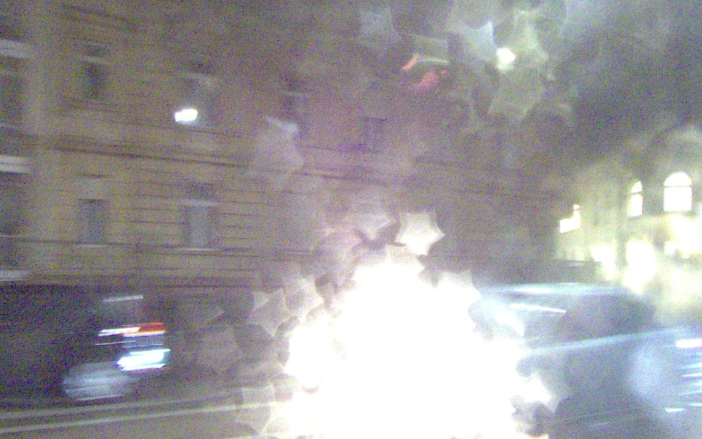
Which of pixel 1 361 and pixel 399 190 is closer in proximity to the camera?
pixel 1 361

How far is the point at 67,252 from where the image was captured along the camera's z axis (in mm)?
17112

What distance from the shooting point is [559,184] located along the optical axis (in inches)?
1001

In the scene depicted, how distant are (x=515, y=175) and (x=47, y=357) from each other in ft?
68.8

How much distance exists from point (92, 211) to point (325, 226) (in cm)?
733

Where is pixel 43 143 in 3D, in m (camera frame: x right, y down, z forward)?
(-8.45, -1.98, 17.05)

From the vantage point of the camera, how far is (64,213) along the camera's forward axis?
674 inches

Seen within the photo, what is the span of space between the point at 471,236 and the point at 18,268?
1551cm

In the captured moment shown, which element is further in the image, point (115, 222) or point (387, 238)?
point (387, 238)

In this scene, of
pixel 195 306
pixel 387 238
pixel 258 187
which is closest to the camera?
pixel 195 306

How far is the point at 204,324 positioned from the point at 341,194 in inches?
370

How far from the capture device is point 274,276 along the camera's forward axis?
19.8 meters

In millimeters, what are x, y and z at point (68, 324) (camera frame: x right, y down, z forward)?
(-3377, 1209, 7228)

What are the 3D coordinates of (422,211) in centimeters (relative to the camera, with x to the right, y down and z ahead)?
(271, -29, 2279)

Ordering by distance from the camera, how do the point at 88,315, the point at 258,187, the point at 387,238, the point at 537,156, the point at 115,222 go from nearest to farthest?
the point at 88,315, the point at 115,222, the point at 258,187, the point at 387,238, the point at 537,156

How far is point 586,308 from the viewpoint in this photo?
5877 millimetres

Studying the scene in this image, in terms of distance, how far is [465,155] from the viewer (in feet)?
78.2

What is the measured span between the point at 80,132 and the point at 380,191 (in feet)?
32.8

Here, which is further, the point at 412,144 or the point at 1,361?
the point at 412,144

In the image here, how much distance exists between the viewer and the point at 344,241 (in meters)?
21.2

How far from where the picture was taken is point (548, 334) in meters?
5.25

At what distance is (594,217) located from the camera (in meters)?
40.4

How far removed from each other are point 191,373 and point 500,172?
18.6 m
